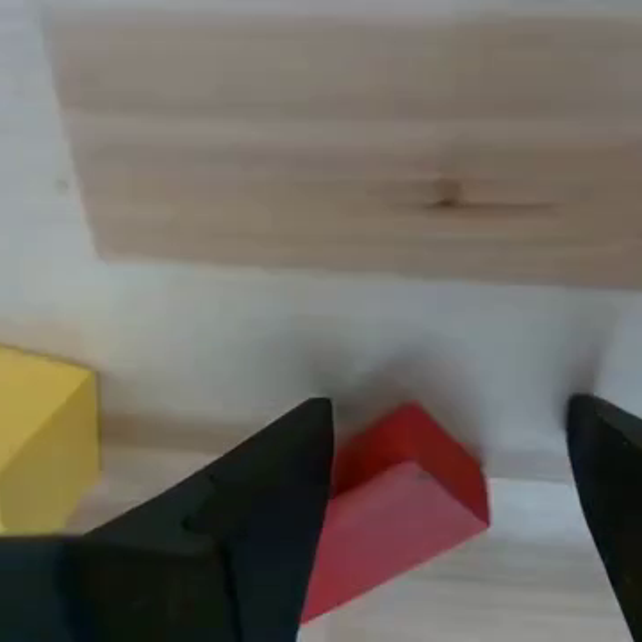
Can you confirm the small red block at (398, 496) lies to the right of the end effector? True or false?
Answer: False
